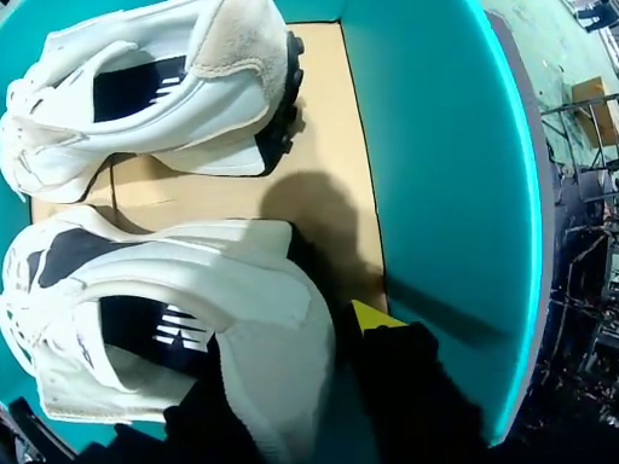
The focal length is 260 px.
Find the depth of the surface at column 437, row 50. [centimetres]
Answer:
around 7.4 cm
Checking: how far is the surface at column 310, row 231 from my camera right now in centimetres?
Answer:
around 18.4 cm
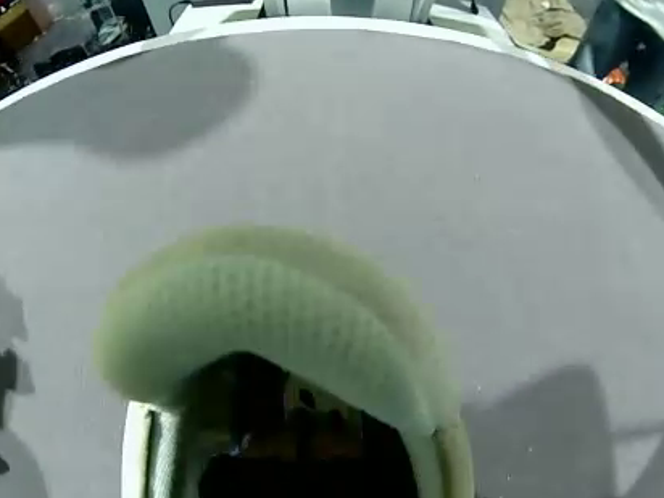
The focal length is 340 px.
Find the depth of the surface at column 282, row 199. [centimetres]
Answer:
around 17.3 cm
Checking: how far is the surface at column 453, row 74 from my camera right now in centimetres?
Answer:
around 22.7 cm
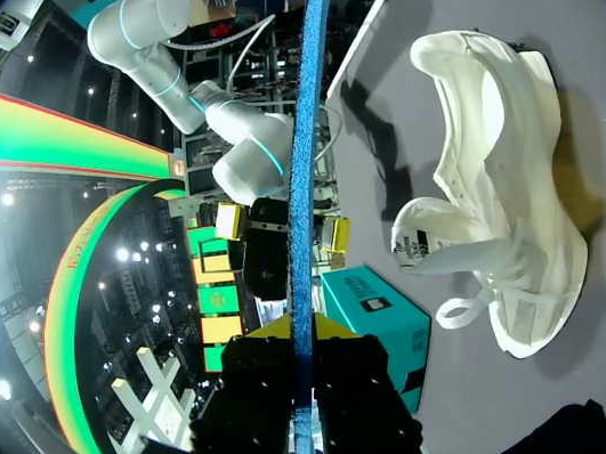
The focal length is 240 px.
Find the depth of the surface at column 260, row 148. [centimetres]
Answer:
around 38.5 cm
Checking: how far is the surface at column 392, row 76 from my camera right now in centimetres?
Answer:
around 37.1 cm
